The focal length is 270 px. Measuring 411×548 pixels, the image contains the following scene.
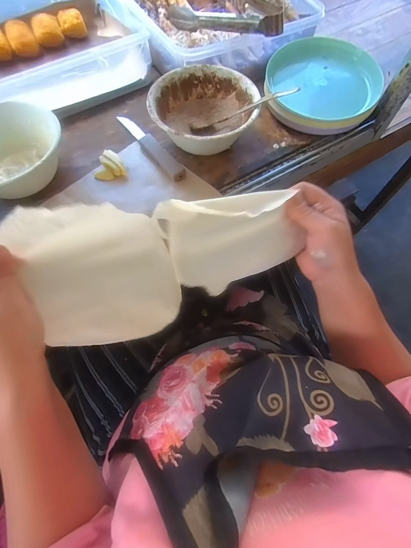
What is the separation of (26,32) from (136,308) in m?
0.586

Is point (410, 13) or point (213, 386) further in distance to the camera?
point (410, 13)

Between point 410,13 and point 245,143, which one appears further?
point 410,13

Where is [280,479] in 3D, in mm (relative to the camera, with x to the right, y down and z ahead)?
(57, 156, 208)

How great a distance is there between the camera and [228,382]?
0.976 feet

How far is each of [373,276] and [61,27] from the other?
140.1 cm

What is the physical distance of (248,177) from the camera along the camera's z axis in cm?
41.4

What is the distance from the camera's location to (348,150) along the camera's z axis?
0.471 meters

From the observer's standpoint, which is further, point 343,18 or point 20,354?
point 343,18

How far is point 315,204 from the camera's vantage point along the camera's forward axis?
0.302 m

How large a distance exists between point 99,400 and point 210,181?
40.6cm

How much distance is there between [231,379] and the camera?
0.299 meters

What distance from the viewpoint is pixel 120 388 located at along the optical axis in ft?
1.530

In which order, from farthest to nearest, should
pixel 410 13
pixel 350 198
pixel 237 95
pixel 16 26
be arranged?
pixel 350 198, pixel 410 13, pixel 16 26, pixel 237 95

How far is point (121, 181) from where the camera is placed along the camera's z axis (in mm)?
405

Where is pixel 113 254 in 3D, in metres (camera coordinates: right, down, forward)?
(-0.087, -0.018, 0.261)

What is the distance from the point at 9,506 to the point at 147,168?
41.1 centimetres

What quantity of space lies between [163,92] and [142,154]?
0.310ft

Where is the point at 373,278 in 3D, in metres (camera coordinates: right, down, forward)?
(0.792, 0.020, 1.293)

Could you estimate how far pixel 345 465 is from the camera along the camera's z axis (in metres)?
0.190

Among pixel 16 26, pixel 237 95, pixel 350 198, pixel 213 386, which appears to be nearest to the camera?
pixel 213 386

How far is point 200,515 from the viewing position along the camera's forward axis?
186mm

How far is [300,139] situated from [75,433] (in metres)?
0.499
